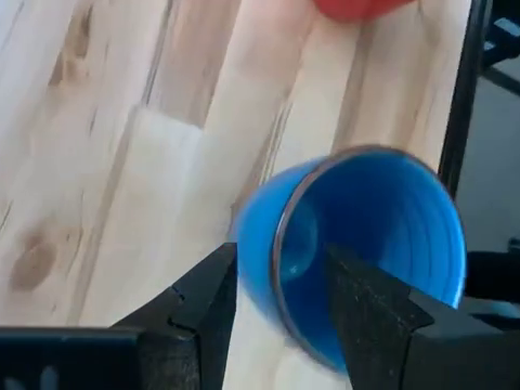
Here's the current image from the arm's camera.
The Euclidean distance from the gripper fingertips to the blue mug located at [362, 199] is 7.0 cm.
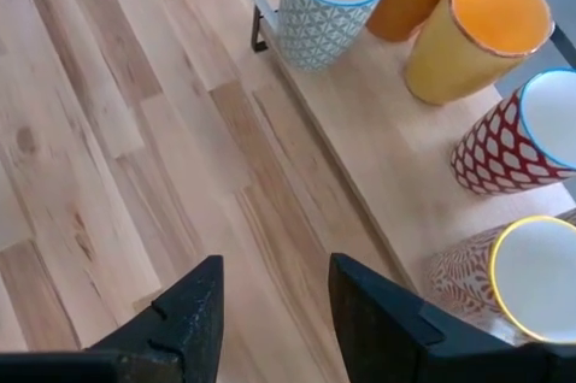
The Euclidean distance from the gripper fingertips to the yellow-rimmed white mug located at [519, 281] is 22.2 cm.
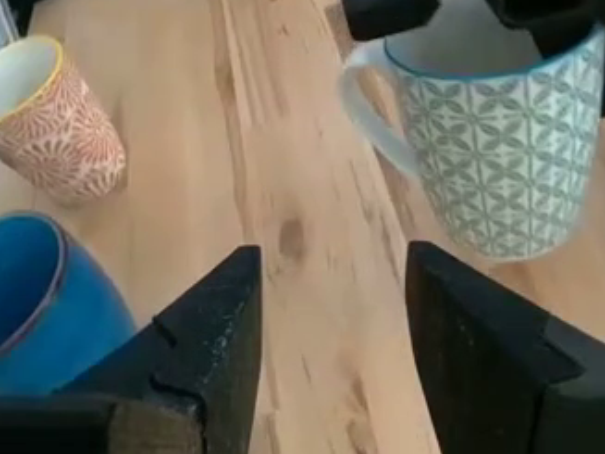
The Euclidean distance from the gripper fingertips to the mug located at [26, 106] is 31.9 cm.
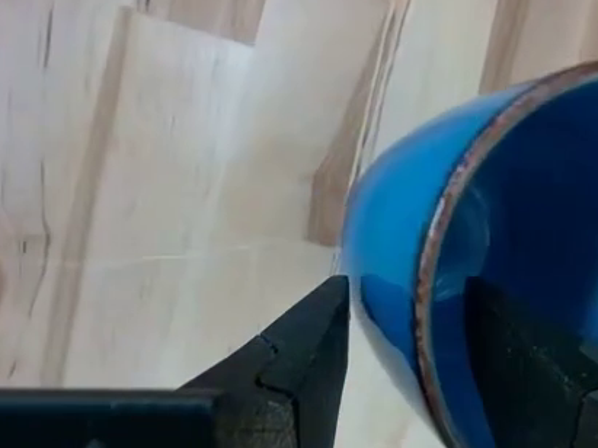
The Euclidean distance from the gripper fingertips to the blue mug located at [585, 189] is 5.8 cm.
